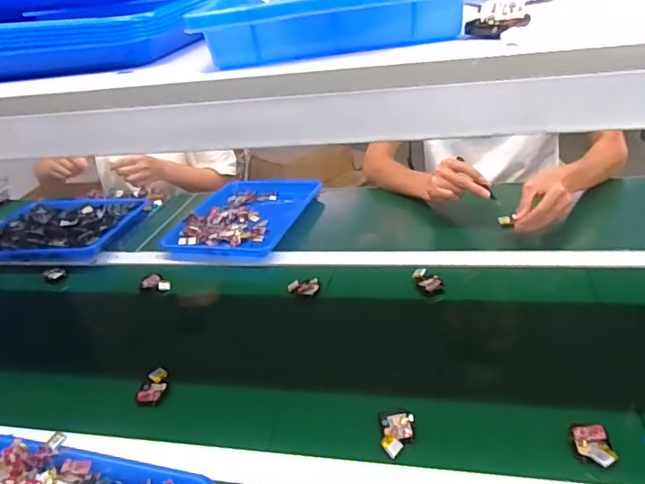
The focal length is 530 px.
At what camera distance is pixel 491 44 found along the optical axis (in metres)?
0.359

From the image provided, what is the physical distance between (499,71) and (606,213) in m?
0.831

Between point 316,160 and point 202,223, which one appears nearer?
point 202,223

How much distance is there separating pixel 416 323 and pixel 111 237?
0.698m

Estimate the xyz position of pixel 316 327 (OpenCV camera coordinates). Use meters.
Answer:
(-0.010, 0.137, 0.846)

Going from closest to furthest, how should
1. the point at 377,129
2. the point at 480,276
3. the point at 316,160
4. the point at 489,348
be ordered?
the point at 377,129 < the point at 480,276 < the point at 489,348 < the point at 316,160

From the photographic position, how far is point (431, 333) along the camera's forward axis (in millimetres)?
1228

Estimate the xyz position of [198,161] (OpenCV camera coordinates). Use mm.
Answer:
(-312, -202, 1324)

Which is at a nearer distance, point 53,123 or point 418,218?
point 53,123

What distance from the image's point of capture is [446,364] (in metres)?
1.219

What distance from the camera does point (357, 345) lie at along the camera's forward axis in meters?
0.850

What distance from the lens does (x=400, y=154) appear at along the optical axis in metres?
1.332

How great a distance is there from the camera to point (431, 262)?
2.841ft

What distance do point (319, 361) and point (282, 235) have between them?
265 millimetres

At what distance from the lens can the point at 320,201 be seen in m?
1.150

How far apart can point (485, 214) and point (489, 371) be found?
39.8cm

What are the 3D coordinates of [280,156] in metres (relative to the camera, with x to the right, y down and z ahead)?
(-0.208, -0.417, 2.586)

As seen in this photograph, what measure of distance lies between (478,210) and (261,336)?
2.505 ft

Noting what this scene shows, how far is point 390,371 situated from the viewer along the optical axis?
2.881ft

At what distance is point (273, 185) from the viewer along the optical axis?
1.208 metres

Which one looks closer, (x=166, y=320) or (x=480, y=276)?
(x=480, y=276)

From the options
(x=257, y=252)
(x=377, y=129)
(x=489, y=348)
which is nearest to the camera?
(x=377, y=129)

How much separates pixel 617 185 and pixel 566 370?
1.351 ft
